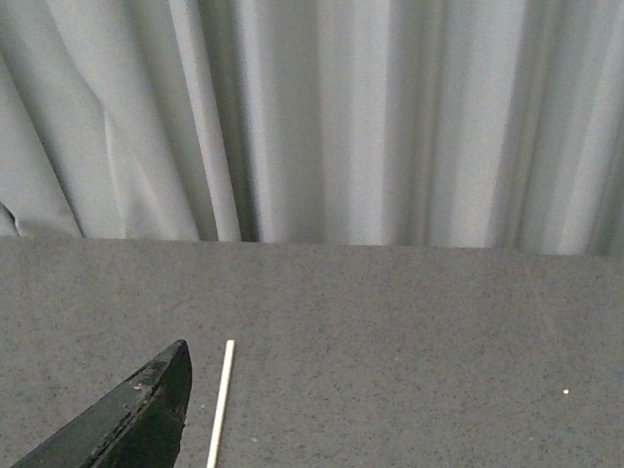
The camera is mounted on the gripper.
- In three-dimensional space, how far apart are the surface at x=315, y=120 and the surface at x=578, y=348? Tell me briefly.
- About 39.5 centimetres, straight-line.
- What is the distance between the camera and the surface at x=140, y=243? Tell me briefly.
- Roughly 70.2 centimetres from the viewpoint.
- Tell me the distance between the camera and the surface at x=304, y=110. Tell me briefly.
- Around 64.4 centimetres.
